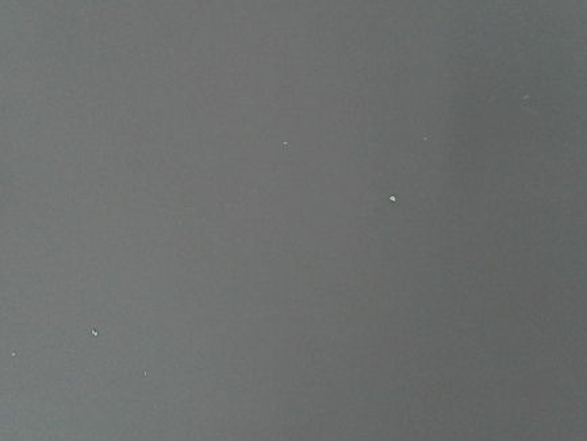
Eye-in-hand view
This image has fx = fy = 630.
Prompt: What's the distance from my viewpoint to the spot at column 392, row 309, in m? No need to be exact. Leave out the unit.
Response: 0.31

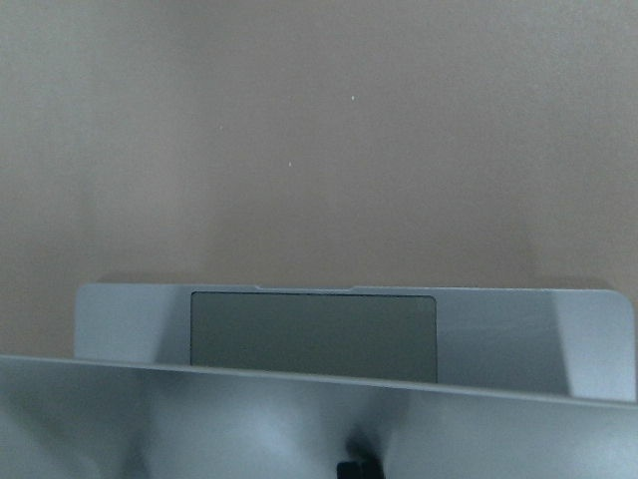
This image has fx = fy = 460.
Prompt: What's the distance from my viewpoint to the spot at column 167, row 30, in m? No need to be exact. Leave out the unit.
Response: 0.29

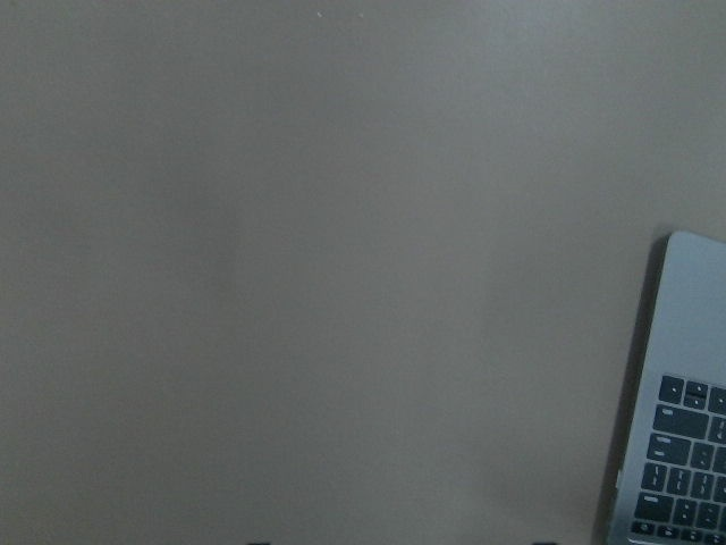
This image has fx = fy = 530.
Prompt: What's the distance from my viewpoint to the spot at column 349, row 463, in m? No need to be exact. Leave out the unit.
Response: 0.31

